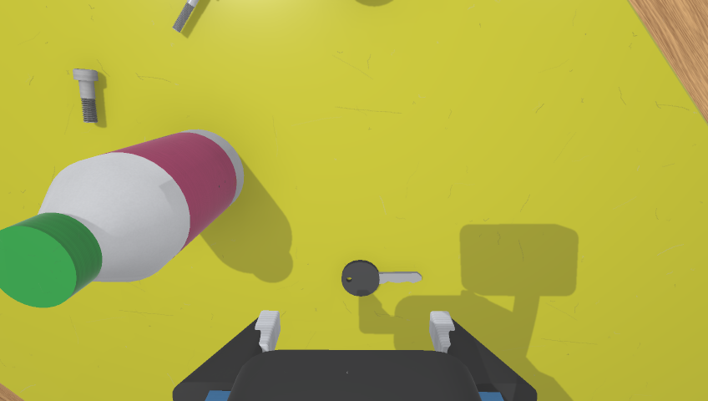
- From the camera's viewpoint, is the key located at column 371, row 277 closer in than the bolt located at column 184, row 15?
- Nope.
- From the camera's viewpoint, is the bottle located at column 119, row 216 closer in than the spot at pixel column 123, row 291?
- Yep.
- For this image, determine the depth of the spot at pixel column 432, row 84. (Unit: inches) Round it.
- Approximately 9 in.
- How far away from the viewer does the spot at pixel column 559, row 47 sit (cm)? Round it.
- Approximately 22 cm.
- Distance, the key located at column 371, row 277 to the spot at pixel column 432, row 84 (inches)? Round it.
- Approximately 5 in.
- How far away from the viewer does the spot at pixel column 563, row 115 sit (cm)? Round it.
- Approximately 24 cm.
